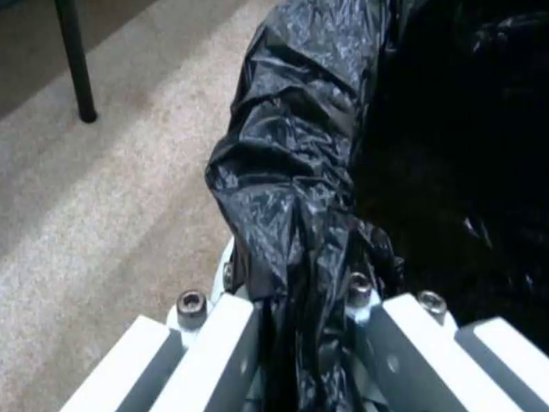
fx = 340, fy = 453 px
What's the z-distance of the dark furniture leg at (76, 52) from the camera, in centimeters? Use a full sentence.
The z-distance from the camera to the dark furniture leg at (76, 52) is 47.6 centimeters.
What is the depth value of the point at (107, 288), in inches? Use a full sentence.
Looking through the camera, the point at (107, 288) is about 16.2 inches away.
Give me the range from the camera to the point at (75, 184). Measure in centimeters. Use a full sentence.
Measured from the camera, the point at (75, 184) is 47.6 centimeters away.
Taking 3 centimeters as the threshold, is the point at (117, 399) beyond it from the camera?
yes
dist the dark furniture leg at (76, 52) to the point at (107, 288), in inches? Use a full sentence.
A straight line from the dark furniture leg at (76, 52) to the point at (107, 288) would be 10.5 inches long.
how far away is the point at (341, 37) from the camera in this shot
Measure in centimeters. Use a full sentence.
Relative to the camera, the point at (341, 37) sits at a depth of 13.4 centimeters.
